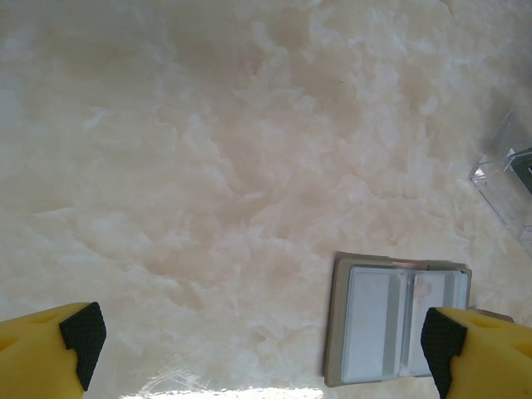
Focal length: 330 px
A card covers exactly one half of the image, right or left. Which half must it be if the pale striped card at 370,320 is showing?
left
Stitching this image onto the right end of a panorama, would the pale striped card at 370,320 sit nearer the stitch line than the far edge?
no
